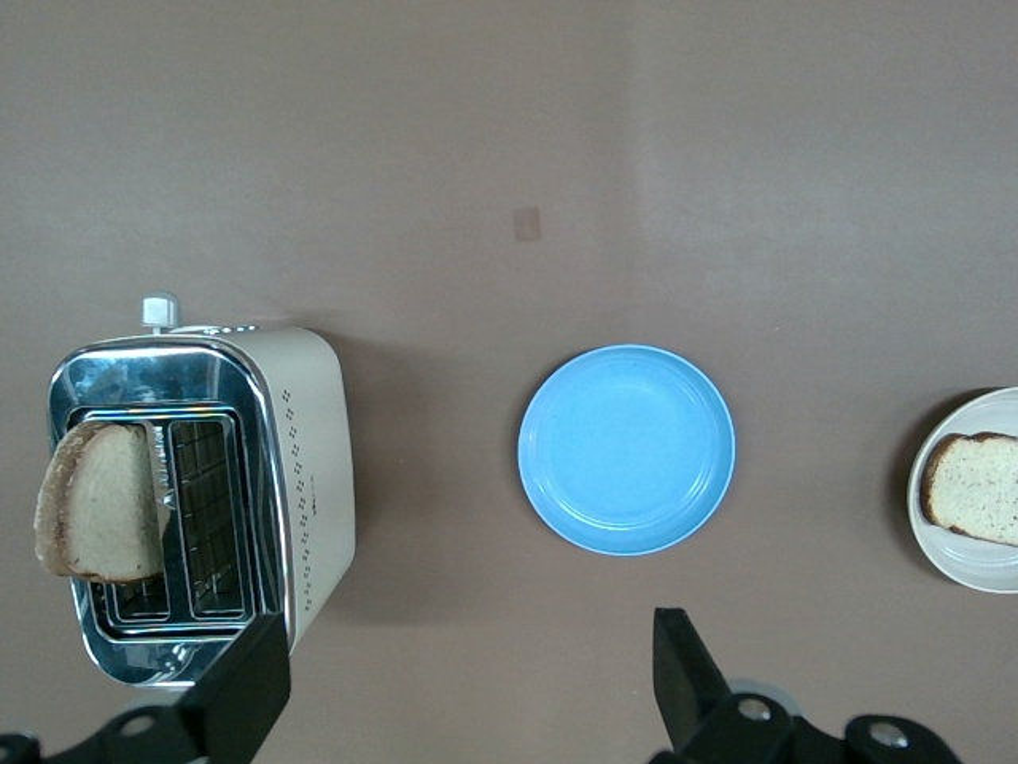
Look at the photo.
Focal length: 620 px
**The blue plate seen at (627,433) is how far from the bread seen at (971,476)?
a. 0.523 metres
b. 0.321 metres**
b. 0.321 metres

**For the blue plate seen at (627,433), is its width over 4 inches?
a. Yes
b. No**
a. Yes

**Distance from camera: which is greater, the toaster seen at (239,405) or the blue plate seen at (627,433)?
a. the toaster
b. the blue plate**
b. the blue plate

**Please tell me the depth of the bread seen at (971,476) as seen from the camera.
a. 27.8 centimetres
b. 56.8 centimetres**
b. 56.8 centimetres

